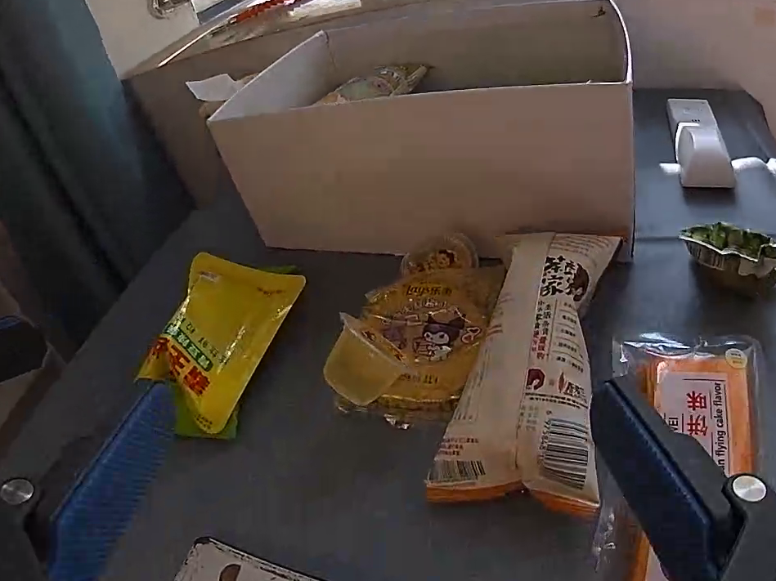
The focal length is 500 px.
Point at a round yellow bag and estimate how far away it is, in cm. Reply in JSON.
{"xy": [428, 334], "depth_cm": 26.7}
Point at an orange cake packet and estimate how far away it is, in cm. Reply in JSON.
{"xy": [690, 410], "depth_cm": 18.8}
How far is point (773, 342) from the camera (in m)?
0.207
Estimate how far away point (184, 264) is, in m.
0.431
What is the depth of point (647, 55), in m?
0.454
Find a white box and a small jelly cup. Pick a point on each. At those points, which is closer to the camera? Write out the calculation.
White box: pixel (437, 155), depth ≈ 29.2 cm
Small jelly cup: pixel (362, 366), depth ≈ 22.9 cm
Compare the depths: 22.9 < 29.2
Closer: small jelly cup
